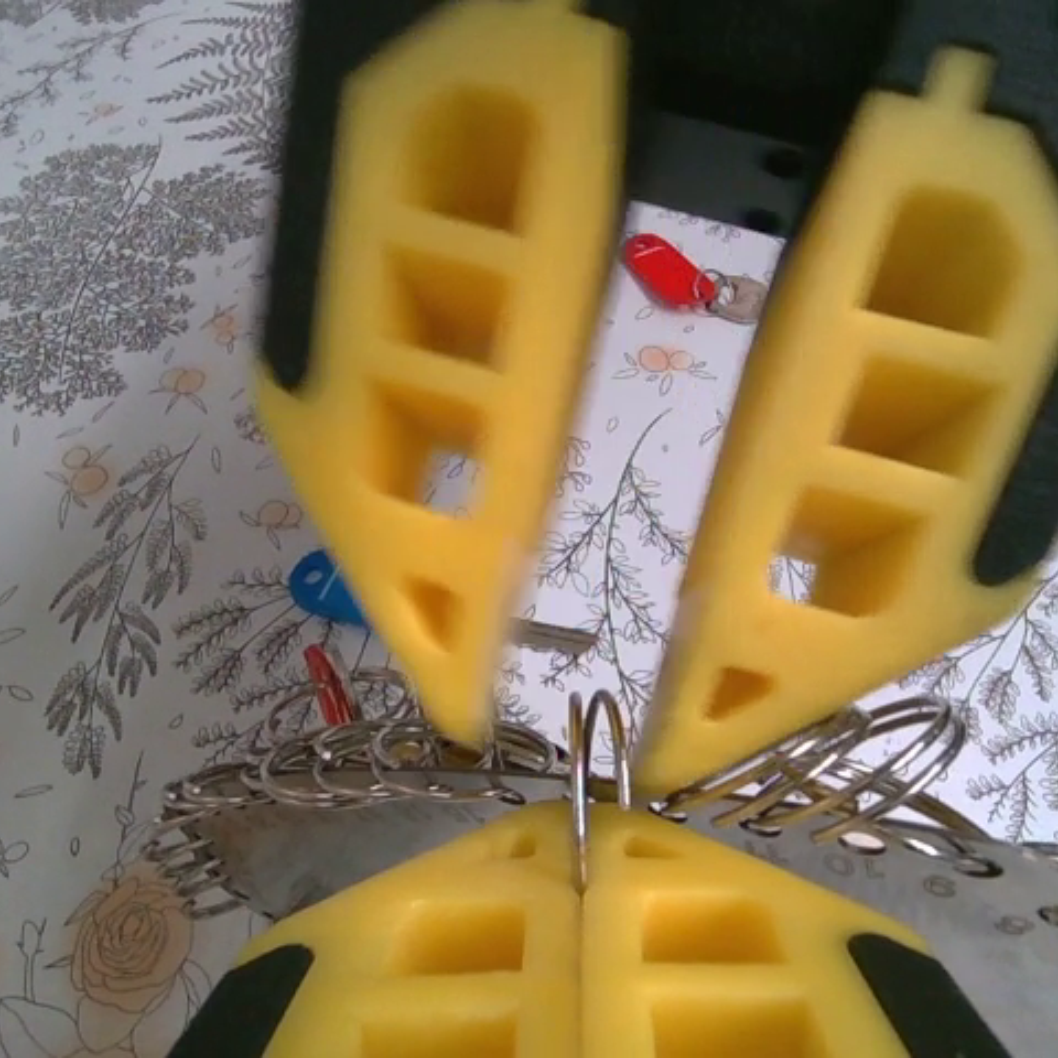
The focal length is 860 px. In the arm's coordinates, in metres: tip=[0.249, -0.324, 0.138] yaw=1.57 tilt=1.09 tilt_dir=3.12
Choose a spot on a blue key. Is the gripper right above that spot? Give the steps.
Blue key: pixel (320, 587)
Going straight down, the gripper lands at: (565, 1006)
Gap right in the image ≈ -0.069 m
Gap up in the image ≈ 0.106 m
Image right, in the arm's axes = (cos(yaw), sin(yaw)) = (cos(1.57), sin(1.57)) = (0.001, 1.000)
Image up, in the arm's axes = (-sin(yaw), cos(yaw)) = (-1.000, 0.001)
Move = gap right × image right + gap up × image up = -0.069 × (0.001, 1.000) + 0.106 × (-1.000, 0.001) = (-0.106, -0.069) m
Target = tip + move = (0.249, -0.324) + (-0.106, -0.069) = (0.143, -0.393) m
Distance to move = √((-0.106)² + (-0.069)²) = 0.126 m
Lined up (within 0.02 m)? 0.126 ≥ 0.02, so no
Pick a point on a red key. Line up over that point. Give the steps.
Red key: pixel (668, 270)
Going straight down, the gripper lands at: (565, 1006)
Gap right in the image ≈ 0.042 m
Gap up in the image ≈ 0.248 m
Image right, in the arm's axes = (cos(yaw), sin(yaw)) = (cos(1.57), sin(1.57)) = (0.001, 1.000)
Image up, in the arm's axes = (-sin(yaw), cos(yaw)) = (-1.000, 0.001)
Move = gap right × image right + gap up × image up = 0.042 × (0.001, 1.000) + 0.248 × (-1.000, 0.001) = (-0.248, 0.042) m
Target = tip + move = (0.249, -0.324) + (-0.248, 0.042) = (0.001, -0.282) m
Distance to move = √((-0.248)² + 0.042²) = 0.252 m
Lined up to begin with (within 0.02 m)? 0.252 ≥ 0.02, so no
